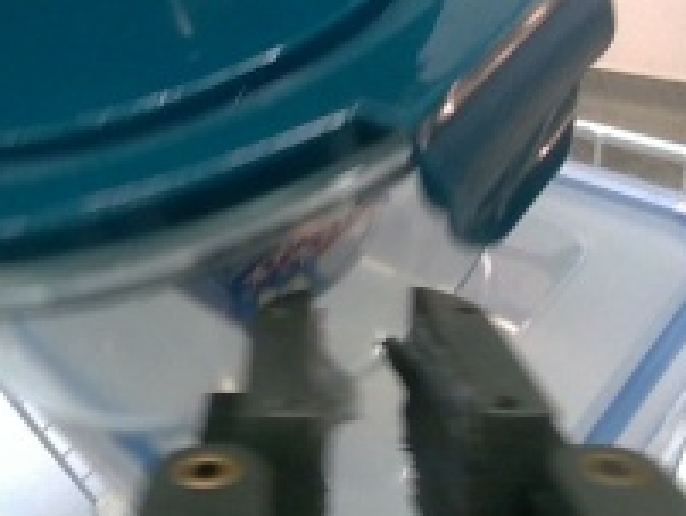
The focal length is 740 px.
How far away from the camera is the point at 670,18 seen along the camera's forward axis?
1.616m

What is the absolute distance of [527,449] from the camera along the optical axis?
76 mm

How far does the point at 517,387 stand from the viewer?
0.266ft

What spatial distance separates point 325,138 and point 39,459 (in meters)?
0.460

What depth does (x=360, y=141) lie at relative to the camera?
108 millimetres

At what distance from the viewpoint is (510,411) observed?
76 mm

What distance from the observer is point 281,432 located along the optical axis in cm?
8.0

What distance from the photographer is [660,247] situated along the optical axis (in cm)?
16.4

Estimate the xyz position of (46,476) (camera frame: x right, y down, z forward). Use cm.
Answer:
(-19.8, 14.6, 47.4)

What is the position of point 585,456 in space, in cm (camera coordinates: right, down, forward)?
(2.4, 2.0, 7.4)

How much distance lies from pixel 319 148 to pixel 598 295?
0.259 ft

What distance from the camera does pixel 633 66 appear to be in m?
1.725

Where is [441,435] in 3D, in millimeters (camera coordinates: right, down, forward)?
(11, 20, 83)

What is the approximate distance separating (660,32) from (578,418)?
1.717 m

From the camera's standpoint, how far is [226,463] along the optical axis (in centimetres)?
7.3
